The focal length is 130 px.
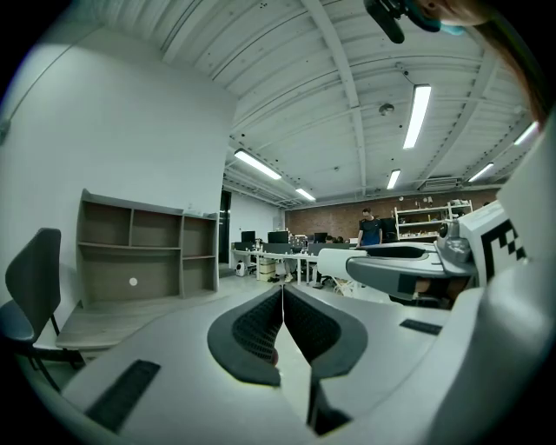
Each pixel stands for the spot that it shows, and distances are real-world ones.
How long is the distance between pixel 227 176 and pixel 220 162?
262.1cm

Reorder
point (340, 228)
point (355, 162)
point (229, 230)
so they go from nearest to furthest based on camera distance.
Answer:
1. point (355, 162)
2. point (229, 230)
3. point (340, 228)

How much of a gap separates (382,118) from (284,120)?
61.67 inches

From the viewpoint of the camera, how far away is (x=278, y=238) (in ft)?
10.222

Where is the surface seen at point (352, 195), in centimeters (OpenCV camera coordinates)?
(270.7, -95.5, 437.8)

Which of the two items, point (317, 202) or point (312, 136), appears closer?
point (312, 136)

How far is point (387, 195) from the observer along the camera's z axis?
381.4 centimetres

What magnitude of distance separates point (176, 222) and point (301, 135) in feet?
7.423

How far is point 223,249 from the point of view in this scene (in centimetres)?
390.1

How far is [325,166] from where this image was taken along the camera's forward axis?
119.31 inches

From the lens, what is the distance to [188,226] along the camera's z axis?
869 mm

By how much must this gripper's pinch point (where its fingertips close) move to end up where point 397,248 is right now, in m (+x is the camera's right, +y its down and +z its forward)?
(0.150, -0.018, 0.027)

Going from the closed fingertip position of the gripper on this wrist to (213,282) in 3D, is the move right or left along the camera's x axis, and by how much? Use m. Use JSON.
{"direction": "left", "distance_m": 0.512}

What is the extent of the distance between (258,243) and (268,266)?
2.227ft

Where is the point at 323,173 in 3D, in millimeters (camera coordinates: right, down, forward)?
(1250, -1316, 3383)

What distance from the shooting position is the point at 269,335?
80 mm

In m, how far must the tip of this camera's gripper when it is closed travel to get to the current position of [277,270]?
4.224

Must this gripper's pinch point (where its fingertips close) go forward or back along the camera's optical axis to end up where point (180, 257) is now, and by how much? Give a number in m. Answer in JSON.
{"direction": "forward", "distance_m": 0.603}

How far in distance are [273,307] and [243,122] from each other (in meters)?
2.352

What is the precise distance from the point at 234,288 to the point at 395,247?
10.133ft

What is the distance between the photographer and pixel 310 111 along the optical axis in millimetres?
1531

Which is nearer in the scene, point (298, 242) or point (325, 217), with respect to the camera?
point (298, 242)

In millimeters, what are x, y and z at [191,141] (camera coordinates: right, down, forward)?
(-719, -666, 877)

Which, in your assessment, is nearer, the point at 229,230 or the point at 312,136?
the point at 312,136

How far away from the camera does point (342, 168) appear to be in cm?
305.3

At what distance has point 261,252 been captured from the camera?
3.242 metres

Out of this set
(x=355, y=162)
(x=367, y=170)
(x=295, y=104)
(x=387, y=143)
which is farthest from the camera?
(x=367, y=170)
